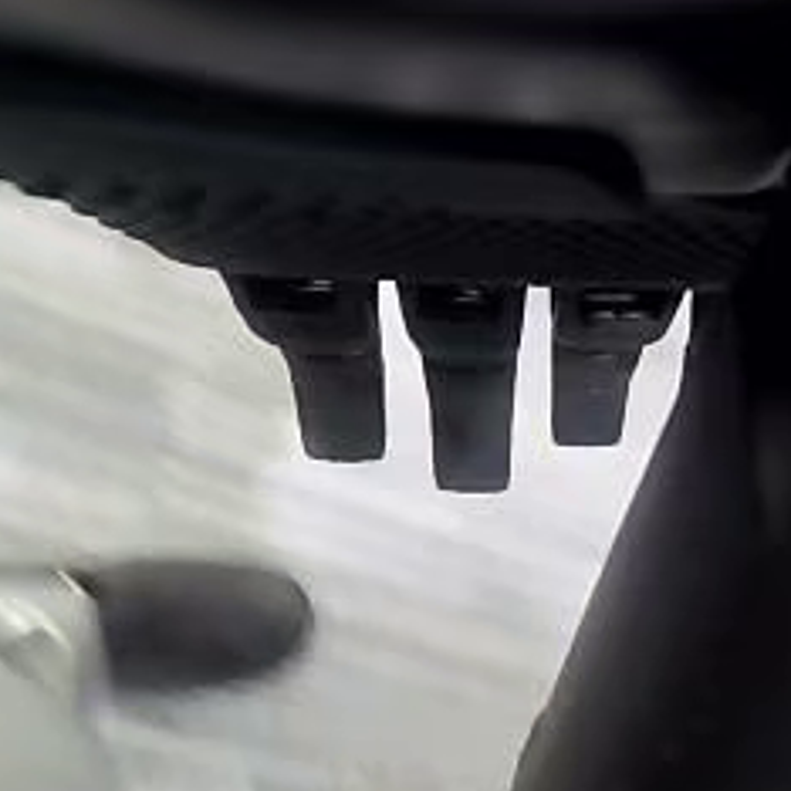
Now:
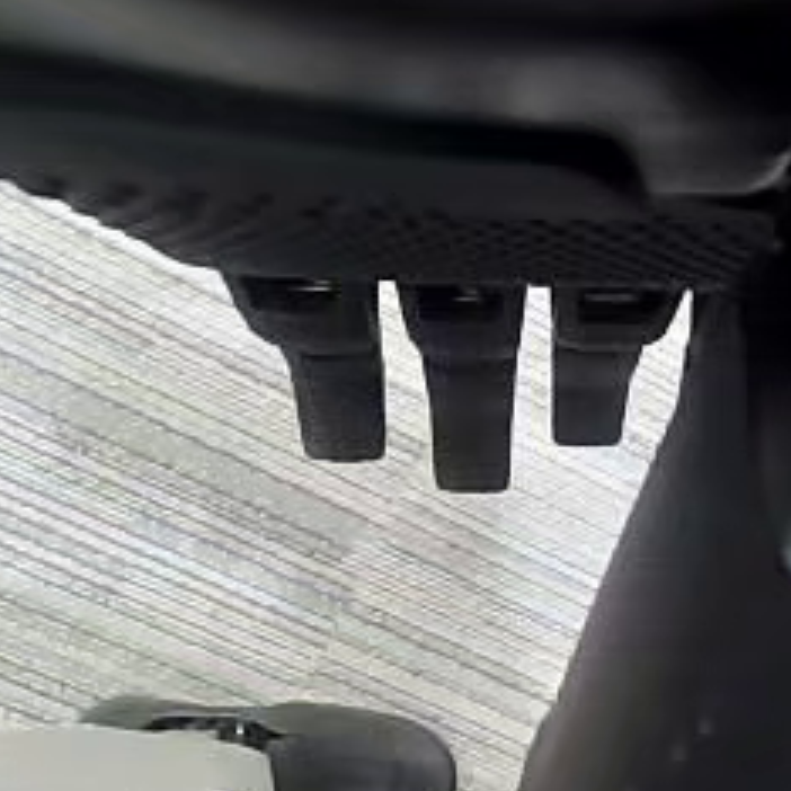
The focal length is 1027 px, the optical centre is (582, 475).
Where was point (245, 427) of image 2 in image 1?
[36, 279]
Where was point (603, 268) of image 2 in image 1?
on the gripper
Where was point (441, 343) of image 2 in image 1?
on the gripper
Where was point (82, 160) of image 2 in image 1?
on the gripper
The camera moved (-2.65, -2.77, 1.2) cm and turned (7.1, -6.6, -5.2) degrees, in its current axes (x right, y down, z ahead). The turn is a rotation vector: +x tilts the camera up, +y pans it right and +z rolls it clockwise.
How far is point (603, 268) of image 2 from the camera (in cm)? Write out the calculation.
In image 1: it moves with the camera, so can't triangulate
Depth by eye ~ 8.1 cm
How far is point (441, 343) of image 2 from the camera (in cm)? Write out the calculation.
In image 1: it moves with the camera, so can't triangulate
Depth by eye ~ 14.3 cm
